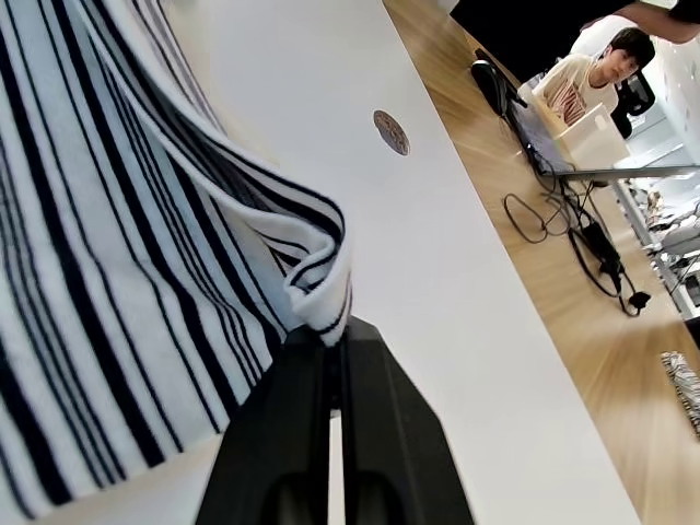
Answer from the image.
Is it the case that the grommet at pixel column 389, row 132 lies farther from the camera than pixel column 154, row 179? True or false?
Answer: true
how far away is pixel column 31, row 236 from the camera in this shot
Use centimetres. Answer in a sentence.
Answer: Relative to the camera, pixel column 31, row 236 sits at a depth of 10 cm.
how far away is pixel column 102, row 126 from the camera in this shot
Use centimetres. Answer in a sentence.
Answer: Pixel column 102, row 126 sits 13 cm from the camera.
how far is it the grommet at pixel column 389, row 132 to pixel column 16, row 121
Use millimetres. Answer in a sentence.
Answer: Going straight from the grommet at pixel column 389, row 132 to pixel column 16, row 121 covers 268 mm.
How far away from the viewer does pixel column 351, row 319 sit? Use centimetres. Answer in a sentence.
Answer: The camera sees pixel column 351, row 319 at a depth of 8 cm.
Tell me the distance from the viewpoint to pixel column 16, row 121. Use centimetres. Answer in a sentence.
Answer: From the viewpoint of this photo, pixel column 16, row 121 is 11 cm away.
